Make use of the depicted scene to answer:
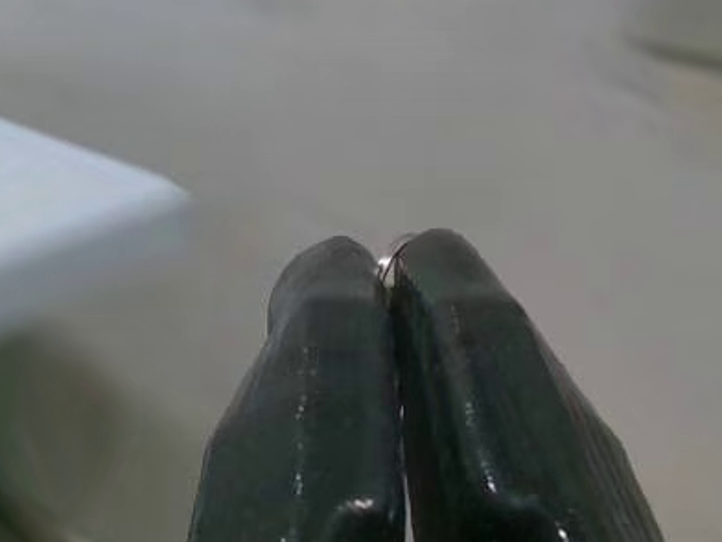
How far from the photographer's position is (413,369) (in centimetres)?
7.2

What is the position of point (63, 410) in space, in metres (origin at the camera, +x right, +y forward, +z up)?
(-0.372, 0.927, -0.173)

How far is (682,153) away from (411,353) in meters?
0.389

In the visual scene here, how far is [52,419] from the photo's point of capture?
37.47 inches

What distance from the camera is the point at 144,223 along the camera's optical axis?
490 mm

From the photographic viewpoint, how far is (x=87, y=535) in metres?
1.014

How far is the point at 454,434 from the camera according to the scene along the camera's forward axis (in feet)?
0.207

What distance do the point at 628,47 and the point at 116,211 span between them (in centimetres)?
32.4

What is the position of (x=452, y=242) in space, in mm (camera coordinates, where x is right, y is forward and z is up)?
(11, 91, 4)

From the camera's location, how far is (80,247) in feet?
1.486

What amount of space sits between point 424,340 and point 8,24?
0.856 meters

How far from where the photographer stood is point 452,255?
8.6 cm

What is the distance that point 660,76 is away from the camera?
15.94 inches

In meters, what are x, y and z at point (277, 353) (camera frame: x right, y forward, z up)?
(-0.008, 0.071, -0.008)

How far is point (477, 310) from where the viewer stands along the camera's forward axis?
0.072 metres

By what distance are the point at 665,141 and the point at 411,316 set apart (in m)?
0.386
